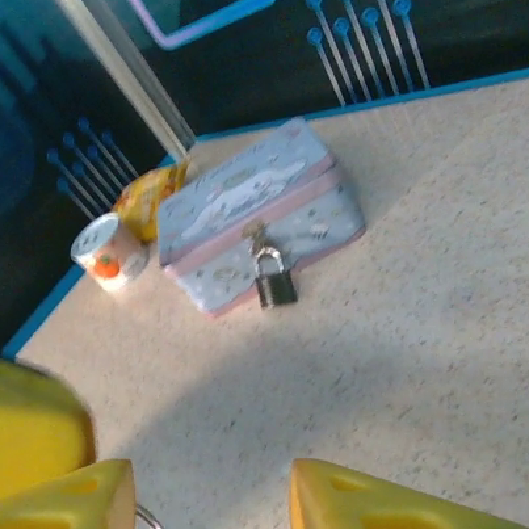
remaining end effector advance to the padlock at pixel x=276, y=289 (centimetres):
32.6
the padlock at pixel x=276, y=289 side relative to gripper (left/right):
right
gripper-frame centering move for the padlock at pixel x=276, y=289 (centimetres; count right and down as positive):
(5.8, 11.7)
